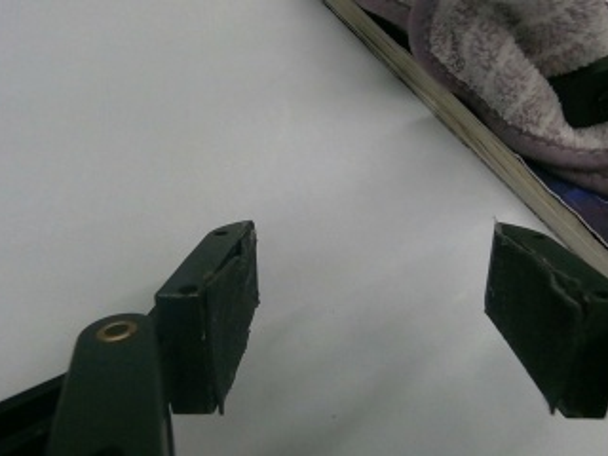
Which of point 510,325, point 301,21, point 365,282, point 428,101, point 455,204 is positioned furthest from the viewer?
point 301,21

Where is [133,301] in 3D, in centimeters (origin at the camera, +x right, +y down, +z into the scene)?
(-4.7, 2.0, 11.8)

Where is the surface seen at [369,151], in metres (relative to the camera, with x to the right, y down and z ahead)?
(0.026, -0.030, 0.161)

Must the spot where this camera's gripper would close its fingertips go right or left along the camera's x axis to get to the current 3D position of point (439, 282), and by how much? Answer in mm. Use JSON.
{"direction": "right", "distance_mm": 26}

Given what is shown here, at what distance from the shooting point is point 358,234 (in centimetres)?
13.8

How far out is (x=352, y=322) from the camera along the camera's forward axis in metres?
0.12

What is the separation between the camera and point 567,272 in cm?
6.9

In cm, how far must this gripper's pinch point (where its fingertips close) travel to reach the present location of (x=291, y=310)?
2.9

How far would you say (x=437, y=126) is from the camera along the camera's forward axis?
17.4 cm

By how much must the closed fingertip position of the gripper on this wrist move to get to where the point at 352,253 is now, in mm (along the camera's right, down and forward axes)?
(-2, 2, 22)

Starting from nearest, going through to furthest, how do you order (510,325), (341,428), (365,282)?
(510,325) → (341,428) → (365,282)

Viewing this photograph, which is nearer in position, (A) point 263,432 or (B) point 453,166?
(A) point 263,432

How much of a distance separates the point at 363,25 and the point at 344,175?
0.09 m

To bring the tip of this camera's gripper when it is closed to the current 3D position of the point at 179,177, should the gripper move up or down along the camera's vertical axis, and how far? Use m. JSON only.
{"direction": "up", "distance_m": 0.024}

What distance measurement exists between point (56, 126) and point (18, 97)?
0.84 inches

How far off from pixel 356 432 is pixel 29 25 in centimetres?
20.5

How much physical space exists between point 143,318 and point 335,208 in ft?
0.28

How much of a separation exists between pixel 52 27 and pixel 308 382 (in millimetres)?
184

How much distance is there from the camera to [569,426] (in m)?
0.10

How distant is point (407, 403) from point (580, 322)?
5.9 centimetres

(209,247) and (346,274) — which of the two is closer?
(209,247)

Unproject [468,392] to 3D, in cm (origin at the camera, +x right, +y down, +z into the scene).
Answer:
(4.6, 4.6, 11.2)

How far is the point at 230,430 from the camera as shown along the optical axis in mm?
102

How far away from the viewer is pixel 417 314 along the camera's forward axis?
124 millimetres

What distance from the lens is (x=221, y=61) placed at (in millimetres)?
183

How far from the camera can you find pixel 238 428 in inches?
4.03

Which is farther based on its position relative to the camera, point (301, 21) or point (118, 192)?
point (301, 21)
